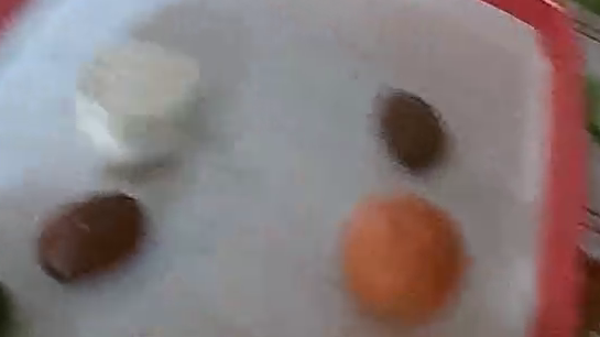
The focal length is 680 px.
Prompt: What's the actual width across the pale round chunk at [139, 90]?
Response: The pale round chunk at [139, 90] has a width of 3.4 cm.

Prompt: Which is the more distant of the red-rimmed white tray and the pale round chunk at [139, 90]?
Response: Of the red-rimmed white tray and the pale round chunk at [139, 90], the camera is farther from the red-rimmed white tray.

